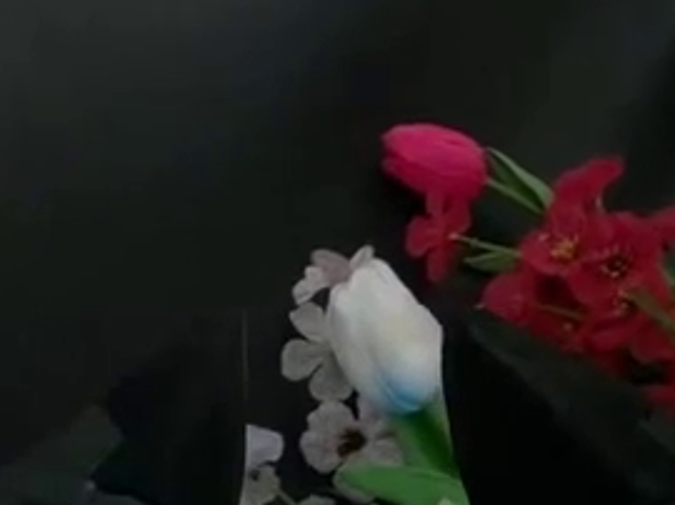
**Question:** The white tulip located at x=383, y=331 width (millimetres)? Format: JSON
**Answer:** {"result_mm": 31}

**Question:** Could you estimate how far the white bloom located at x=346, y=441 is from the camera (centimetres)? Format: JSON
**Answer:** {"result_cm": 27.4}

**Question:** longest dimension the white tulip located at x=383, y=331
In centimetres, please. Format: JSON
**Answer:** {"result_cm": 4.6}

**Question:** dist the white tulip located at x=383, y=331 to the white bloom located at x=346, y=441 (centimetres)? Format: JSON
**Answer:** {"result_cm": 4.8}

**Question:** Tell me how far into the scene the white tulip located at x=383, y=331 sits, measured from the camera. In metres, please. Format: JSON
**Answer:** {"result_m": 0.250}

